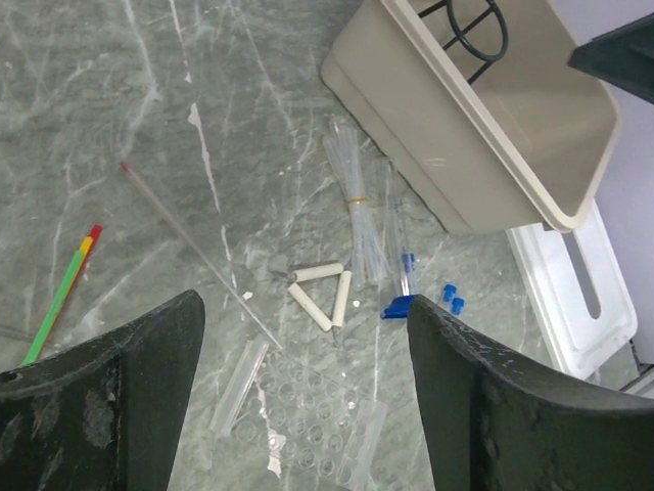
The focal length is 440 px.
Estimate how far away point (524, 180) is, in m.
0.37
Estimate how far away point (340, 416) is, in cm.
40.1
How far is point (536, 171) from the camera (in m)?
0.52
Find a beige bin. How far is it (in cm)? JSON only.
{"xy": [497, 143], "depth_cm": 36.6}
